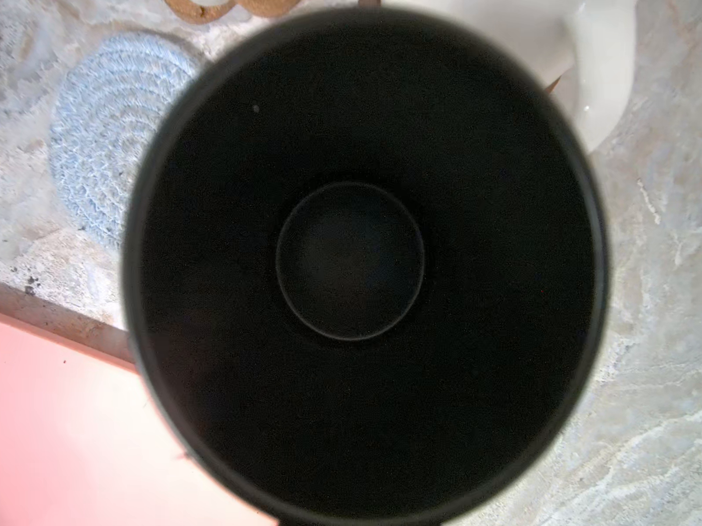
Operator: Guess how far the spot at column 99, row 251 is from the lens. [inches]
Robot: The depth is 7 in.
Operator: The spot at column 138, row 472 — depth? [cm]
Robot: Depth: 18 cm.
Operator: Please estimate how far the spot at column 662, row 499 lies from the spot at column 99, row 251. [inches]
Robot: Straight line: 15 in.
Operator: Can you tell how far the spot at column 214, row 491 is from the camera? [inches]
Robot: The depth is 7 in.
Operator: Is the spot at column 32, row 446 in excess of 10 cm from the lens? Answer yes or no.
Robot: yes
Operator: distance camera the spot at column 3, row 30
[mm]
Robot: I'd say 165 mm.
